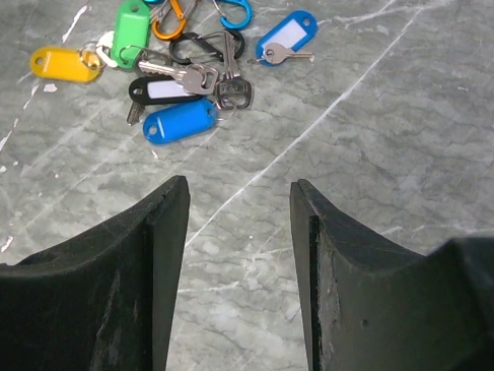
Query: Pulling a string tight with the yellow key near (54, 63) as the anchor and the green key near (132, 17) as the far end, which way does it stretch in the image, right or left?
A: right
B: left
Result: A
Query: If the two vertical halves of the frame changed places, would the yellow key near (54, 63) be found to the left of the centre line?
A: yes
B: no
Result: B
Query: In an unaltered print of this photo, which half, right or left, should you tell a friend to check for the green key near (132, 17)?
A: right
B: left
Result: B
